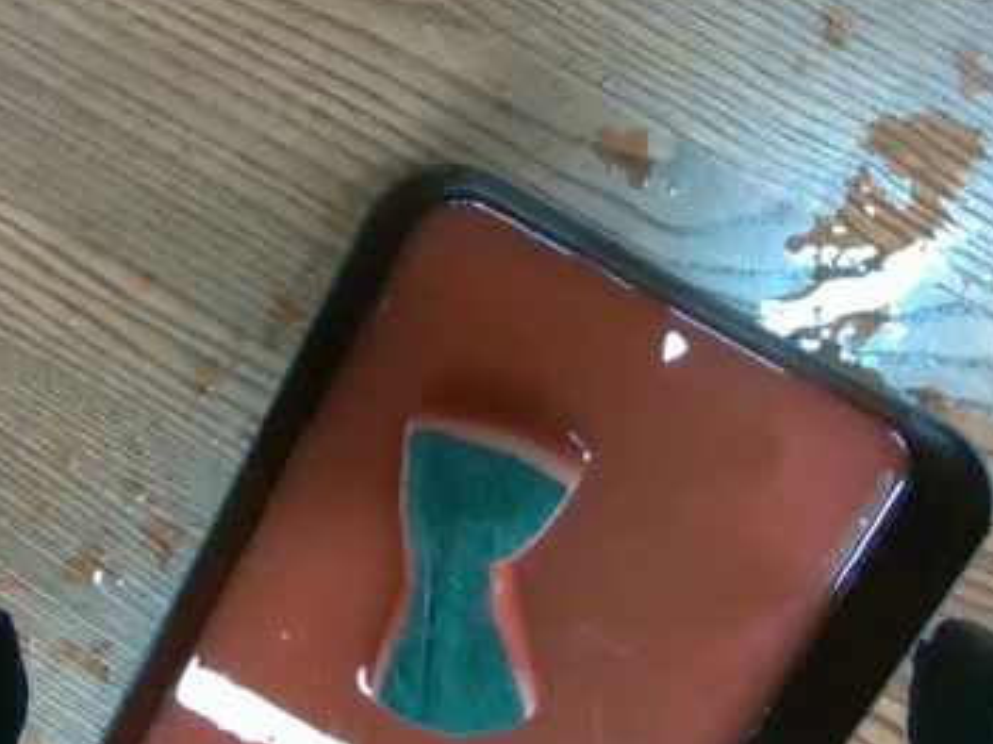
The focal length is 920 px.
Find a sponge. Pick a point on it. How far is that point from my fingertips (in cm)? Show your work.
Where the fingertips would meet: at (461, 661), depth: about 9.5 cm
Sponge: at (488, 479), depth: about 26.4 cm
Ahead = object depth - fingertip depth = 26.4 - 9.5 = 16.9 cm
Right of the fingertips: about 0.6 cm
Down from the fingertips: about 0.7 cm
Total distance = sqrt(ahead^2 + right^2 + down^2) = sqrt(16.9^2 + 0.6^2 + 0.7^2) = 16.9 cm
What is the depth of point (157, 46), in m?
0.29
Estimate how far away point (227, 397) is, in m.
0.30
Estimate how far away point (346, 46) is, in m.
0.28
